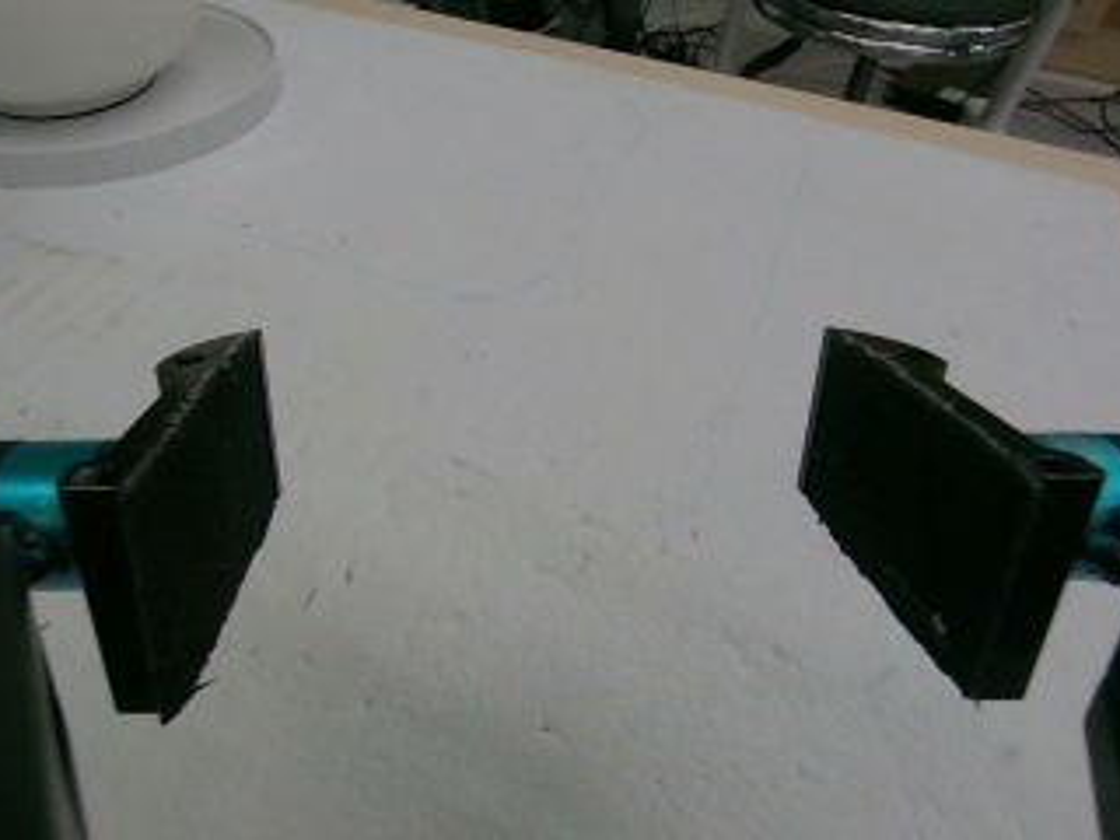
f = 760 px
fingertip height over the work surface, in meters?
0.07 m
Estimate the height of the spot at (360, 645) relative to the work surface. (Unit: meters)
0.00 m
